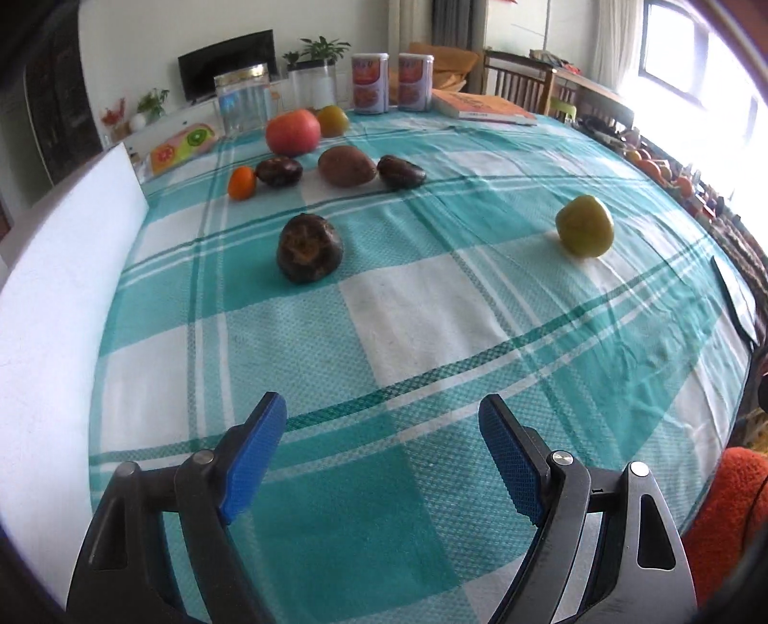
[request] If you numbered the yellow-green fruit at (584, 225) and the dark wrinkled fruit at (310, 253) from right to left, which would get number 1: the dark wrinkled fruit at (310, 253) or the yellow-green fruit at (584, 225)?
[reply] The yellow-green fruit.
[request] In which direction, leftward or rightward from the camera, would a sideways sweep of the brown kiwi bring it into contact with the yellow-green fruit at (584, 225)?
[reply] Rightward.
[request] Considering only the yellow-green fruit at (584, 225) and the red tomato at (293, 131), is the yellow-green fruit at (584, 225) in the foreground or the background?
[reply] The foreground.
